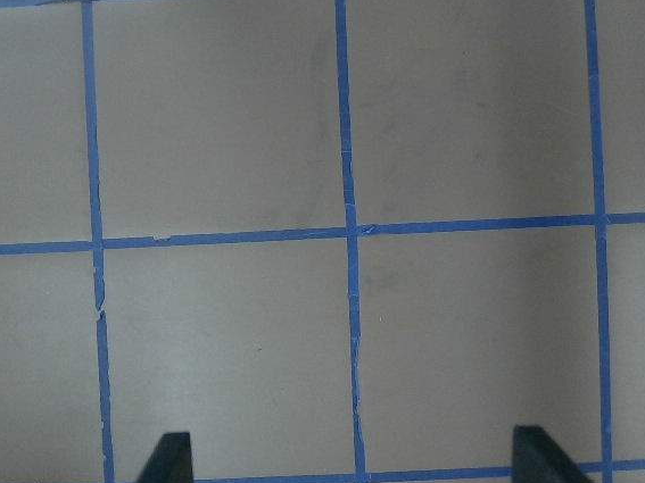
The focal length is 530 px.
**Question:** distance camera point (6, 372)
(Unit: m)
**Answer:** It's 0.499 m away.

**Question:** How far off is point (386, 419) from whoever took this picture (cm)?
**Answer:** It's about 50.5 cm away.

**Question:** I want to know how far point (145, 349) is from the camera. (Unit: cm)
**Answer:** The depth is 50.1 cm.

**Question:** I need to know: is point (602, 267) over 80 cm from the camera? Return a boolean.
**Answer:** false

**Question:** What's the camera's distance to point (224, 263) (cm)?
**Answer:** That's 50.1 cm.

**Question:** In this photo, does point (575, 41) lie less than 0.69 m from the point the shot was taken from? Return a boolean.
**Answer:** true

